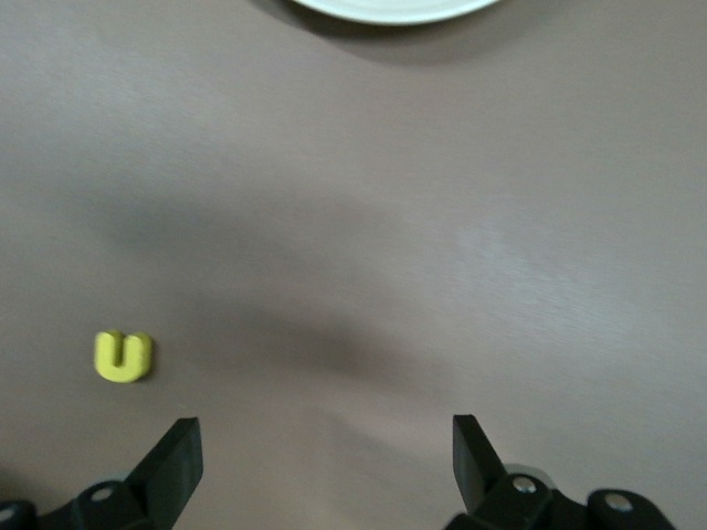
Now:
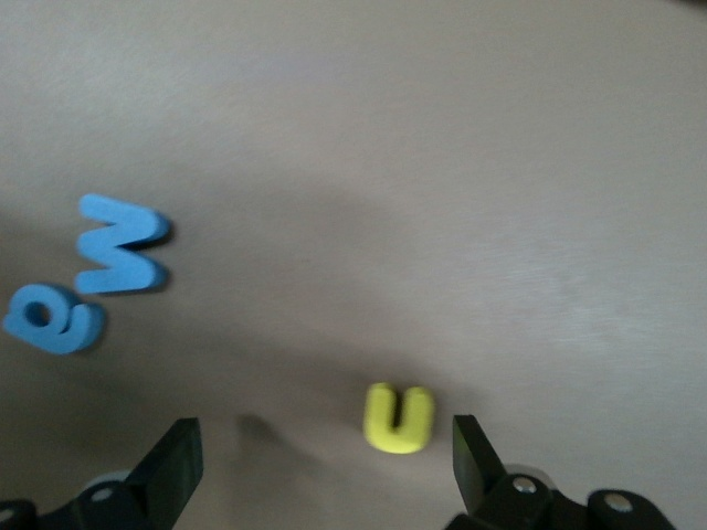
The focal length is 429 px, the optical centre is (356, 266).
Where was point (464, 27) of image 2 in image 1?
[161, 53]
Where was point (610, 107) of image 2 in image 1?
[272, 113]
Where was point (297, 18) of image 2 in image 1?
[33, 46]
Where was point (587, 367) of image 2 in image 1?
[265, 314]
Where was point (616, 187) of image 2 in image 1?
[280, 174]
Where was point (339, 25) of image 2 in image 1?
[66, 52]
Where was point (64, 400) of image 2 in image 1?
out of view
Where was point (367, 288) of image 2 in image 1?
[98, 257]
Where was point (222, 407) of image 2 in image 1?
out of view
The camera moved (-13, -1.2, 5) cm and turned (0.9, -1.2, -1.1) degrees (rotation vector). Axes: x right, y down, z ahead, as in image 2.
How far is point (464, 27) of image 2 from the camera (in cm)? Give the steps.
Match in image 1: (161, 53)
Lens distortion: small
Corrected for the turn = (161, 53) rotated by (-0.9, 1.2, 1.1) degrees = (177, 60)
Parallax in x = 177 − 464 = -287 px
Pixels from centre = 177 − 356 = -179 px
Depth = (focal length × move right − pixels from centre × move ahead) ÷ parallax = (429 × (-13) − (-179) × 5) ÷ (-287) = (-5577 − (-895)) ÷ (-287) = -4682 ÷ (-287) = 16.3 cm
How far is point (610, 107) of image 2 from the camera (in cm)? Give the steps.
Match in image 1: (272, 113)
Lens distortion: small
Corrected for the turn = (272, 113) rotated by (-0.9, 1.2, 1.1) degrees = (285, 120)
Parallax in x = 285 − 610 = -325 px
Pixels from centre = 285 − 356 = -71 px
Depth = (focal length × move right − pixels from centre × move ahead) ÷ parallax = (429 × (-13) − (-71) × 5) ÷ (-325) = (-5577 − (-355)) ÷ (-325) = -5222 ÷ (-325) = 16.1 cm
